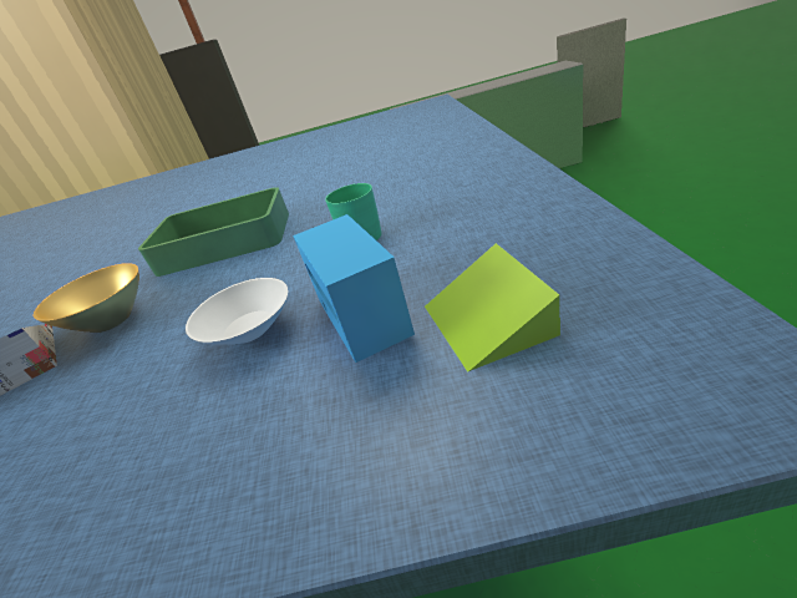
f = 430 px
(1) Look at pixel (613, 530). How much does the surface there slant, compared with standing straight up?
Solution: 0°
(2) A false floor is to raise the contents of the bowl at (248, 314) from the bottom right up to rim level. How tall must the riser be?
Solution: 0.022 m
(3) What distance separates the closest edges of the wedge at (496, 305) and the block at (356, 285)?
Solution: 0.018 m
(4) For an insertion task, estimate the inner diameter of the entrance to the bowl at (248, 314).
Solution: 0.087 m
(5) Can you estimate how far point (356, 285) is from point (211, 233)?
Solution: 0.305 m
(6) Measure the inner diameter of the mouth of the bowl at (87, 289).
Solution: 0.097 m
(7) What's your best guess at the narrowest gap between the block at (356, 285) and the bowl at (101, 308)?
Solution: 0.197 m
